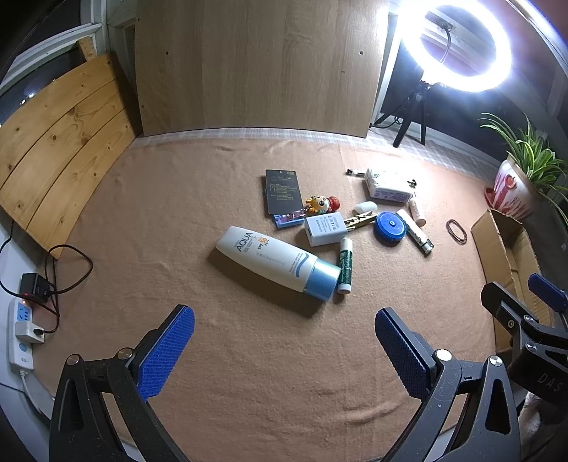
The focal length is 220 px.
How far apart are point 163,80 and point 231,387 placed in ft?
1.884

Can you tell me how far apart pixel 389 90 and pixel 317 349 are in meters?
0.640

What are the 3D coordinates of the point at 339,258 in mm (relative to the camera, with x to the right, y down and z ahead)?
(68, 22, 270)

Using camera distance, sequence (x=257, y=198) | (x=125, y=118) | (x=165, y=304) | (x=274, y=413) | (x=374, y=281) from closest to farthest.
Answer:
(x=274, y=413)
(x=165, y=304)
(x=374, y=281)
(x=257, y=198)
(x=125, y=118)

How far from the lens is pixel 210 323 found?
0.215m

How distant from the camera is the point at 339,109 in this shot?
41.5 cm

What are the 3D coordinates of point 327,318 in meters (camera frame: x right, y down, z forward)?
(0.047, 0.085, 0.228)

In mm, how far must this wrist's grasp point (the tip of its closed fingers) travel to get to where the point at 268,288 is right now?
115

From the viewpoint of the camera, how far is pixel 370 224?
12.05 inches

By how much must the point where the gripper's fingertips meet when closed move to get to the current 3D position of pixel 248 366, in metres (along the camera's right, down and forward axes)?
(-0.037, 0.092, 0.063)

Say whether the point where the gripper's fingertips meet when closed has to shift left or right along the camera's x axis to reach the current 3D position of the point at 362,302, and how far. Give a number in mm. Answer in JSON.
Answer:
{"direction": "right", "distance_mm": 91}

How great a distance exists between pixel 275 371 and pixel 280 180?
10.52 inches

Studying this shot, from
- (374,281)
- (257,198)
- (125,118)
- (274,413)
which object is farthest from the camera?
(125,118)

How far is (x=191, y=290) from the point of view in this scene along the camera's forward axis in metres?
0.234

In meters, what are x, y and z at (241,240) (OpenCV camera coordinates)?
(-0.050, -0.002, 0.248)

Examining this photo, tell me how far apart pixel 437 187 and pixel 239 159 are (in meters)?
0.417

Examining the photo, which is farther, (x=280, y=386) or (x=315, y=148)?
(x=315, y=148)

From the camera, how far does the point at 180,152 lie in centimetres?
37.8

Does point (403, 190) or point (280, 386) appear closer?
point (280, 386)

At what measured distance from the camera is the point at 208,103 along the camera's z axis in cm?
39.4

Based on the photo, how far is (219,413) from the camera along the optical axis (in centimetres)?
16.1

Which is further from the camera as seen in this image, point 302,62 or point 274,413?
point 302,62

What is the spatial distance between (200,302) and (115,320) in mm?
121

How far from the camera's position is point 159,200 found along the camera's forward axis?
1.006 feet

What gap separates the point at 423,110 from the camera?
0.410 meters

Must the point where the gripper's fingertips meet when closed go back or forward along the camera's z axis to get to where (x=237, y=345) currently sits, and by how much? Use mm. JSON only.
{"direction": "forward", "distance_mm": 74}

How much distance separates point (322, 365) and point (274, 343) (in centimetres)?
5.6
